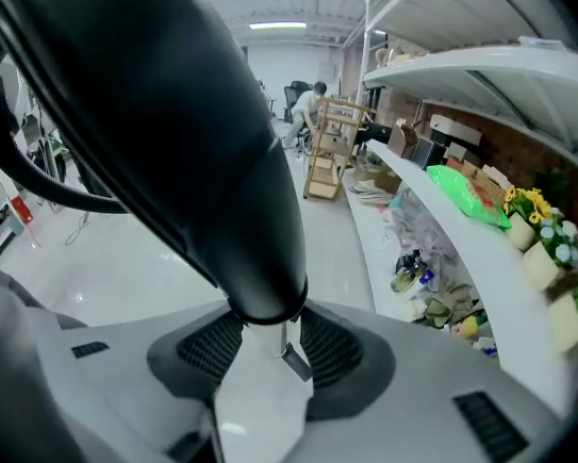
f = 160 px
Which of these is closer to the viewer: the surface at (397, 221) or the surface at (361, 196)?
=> the surface at (397, 221)
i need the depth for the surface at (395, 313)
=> 55.3 centimetres
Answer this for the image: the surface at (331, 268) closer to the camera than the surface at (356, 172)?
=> yes
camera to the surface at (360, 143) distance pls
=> 94.6 centimetres
